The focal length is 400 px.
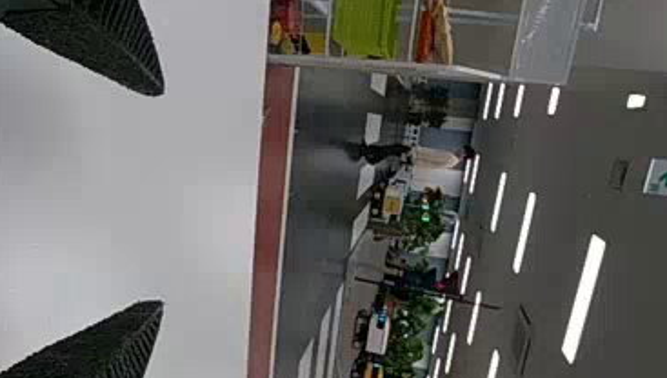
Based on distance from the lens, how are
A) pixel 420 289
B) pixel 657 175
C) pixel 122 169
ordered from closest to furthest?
pixel 122 169, pixel 657 175, pixel 420 289

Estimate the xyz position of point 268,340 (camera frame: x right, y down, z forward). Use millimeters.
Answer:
(-543, 1257, 3206)

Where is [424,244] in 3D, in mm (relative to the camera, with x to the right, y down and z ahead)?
(1963, 1207, 8576)

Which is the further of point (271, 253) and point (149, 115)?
point (271, 253)

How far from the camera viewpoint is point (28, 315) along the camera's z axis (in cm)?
22.6

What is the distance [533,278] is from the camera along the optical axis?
17.044 ft

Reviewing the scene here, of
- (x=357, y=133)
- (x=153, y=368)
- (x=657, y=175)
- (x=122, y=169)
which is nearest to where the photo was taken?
(x=122, y=169)

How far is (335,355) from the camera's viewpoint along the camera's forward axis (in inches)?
237.08

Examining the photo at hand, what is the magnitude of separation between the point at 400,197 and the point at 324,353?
13.650 ft

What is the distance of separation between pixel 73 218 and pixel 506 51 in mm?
1932

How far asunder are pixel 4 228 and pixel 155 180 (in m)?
0.12

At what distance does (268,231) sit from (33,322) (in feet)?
8.98

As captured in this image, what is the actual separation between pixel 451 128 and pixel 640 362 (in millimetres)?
8197

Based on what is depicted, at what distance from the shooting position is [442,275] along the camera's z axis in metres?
8.76

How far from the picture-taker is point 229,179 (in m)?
0.45

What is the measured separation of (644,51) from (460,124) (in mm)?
9098

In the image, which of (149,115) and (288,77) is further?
(288,77)

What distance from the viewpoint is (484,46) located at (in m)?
1.82

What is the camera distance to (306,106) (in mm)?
3340

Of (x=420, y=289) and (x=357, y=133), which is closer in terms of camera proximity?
(x=357, y=133)

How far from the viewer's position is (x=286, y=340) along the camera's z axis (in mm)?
3664

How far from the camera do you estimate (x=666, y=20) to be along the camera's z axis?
1.65 metres

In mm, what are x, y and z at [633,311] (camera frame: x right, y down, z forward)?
(2261, 928, 2986)
